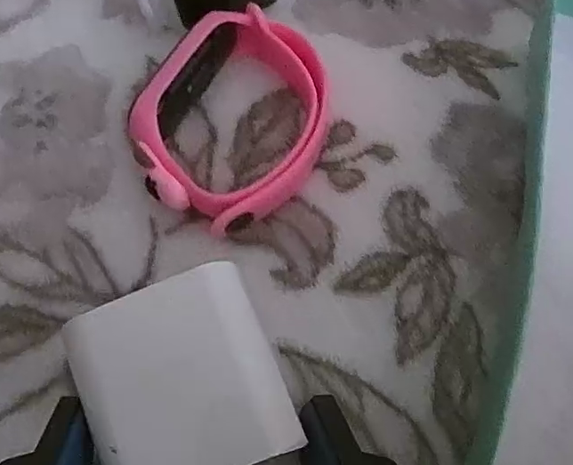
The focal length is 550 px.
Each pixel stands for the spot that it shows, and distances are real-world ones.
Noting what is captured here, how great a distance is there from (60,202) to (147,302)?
58 millimetres

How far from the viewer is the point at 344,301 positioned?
0.132m

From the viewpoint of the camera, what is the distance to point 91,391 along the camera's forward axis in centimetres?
9.8

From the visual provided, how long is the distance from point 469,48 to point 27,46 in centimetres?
14.8

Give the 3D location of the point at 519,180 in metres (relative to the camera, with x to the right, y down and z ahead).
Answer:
(0.065, -0.015, 0.143)

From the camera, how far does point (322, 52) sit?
0.529 ft

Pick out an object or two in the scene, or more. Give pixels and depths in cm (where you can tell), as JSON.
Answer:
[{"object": "white plug charger", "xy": [173, 370], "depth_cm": 9.9}, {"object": "pink watch", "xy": [235, 121], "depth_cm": 15.2}, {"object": "teal-rimmed white box", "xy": [546, 174]}]

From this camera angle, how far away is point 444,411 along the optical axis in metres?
0.122

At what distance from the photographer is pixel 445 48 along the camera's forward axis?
6.33 inches

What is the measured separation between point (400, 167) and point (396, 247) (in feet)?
0.076

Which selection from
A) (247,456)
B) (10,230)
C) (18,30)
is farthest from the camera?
(18,30)

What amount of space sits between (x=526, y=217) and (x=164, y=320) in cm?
8.2

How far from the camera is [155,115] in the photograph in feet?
0.444

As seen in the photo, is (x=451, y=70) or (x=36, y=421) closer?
(x=36, y=421)

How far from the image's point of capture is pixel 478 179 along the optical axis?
144mm

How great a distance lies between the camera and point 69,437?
0.091m

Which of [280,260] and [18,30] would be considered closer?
[280,260]

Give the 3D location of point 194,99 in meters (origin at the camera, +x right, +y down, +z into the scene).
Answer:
(-0.026, -0.039, 0.153)
